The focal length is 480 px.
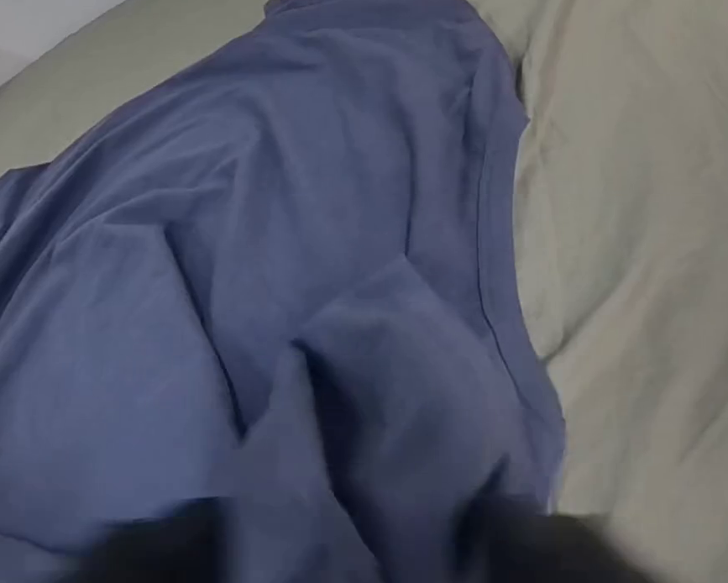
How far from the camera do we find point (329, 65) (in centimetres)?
34.5

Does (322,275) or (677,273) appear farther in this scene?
(322,275)

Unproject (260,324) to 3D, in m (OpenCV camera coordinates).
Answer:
(-0.052, 0.017, 0.235)

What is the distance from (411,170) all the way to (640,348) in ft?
0.501

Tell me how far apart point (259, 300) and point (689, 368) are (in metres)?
0.204

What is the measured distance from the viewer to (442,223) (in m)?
0.237

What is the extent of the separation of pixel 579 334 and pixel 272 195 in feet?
0.618

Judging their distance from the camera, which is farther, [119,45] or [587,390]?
[119,45]

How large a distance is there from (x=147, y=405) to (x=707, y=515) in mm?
257

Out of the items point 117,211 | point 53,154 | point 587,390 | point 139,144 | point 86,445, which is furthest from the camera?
point 53,154

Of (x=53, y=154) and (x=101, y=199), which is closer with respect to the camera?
(x=101, y=199)

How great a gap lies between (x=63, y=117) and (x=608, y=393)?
2.295ft

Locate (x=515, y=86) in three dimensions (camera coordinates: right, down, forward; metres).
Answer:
(0.100, -0.135, 0.288)

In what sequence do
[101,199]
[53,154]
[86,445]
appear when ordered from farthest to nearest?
[53,154] → [101,199] → [86,445]

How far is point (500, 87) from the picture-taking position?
281mm

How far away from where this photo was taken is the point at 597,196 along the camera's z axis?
0.225 metres

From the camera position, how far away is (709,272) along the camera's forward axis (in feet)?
0.606

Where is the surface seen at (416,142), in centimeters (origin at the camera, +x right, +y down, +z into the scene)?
(3.1, -8.7, 27.0)

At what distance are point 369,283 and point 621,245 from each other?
12.2cm

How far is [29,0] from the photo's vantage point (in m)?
0.884

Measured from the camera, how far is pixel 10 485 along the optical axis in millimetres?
228

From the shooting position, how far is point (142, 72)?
20.58 inches

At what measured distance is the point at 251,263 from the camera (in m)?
0.254
